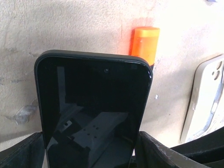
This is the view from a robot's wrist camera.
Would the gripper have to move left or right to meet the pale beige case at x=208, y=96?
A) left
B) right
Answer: B)
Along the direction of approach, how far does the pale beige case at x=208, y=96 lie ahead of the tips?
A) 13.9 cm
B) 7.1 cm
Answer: A)
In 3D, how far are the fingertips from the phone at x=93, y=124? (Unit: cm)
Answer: 1.9 cm
